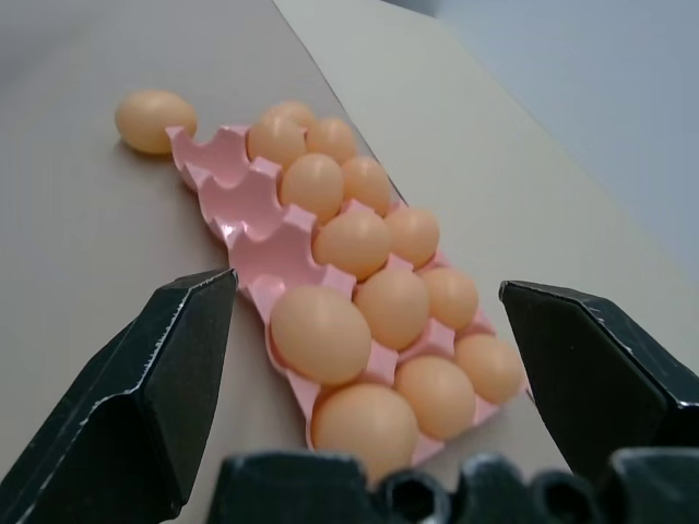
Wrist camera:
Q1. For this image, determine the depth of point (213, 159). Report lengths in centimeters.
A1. The depth of point (213, 159) is 28.3 centimeters.

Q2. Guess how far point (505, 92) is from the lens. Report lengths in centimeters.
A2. The camera sees point (505, 92) at a depth of 73.0 centimeters.

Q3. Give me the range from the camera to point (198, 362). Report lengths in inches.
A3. Seen from the camera, point (198, 362) lies at a depth of 2.9 inches.

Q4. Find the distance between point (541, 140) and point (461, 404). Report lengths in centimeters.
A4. Between point (541, 140) and point (461, 404), the distance is 56.5 centimeters.

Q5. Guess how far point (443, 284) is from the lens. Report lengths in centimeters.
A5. Along the camera's viewing axis, point (443, 284) is 25.1 centimeters out.

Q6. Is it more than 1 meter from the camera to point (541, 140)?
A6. No

